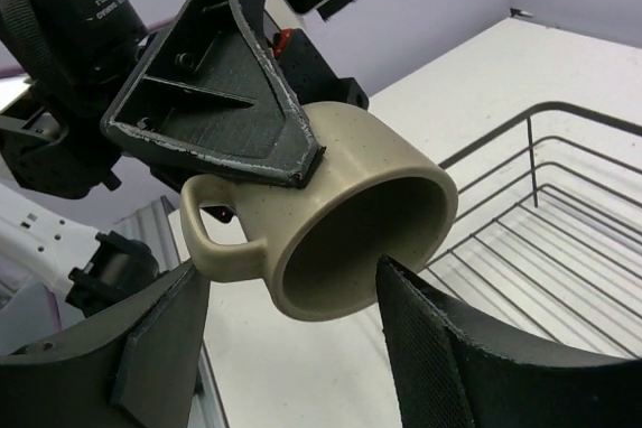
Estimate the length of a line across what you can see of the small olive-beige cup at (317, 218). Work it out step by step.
True span ≈ 6.6 cm
Endpoints: (218, 281), (421, 153)
Apparent span = √((421 - 218)² + (281 - 153)²) = 240 px
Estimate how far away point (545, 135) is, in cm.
54.4
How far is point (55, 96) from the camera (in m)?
0.241
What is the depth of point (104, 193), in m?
0.727
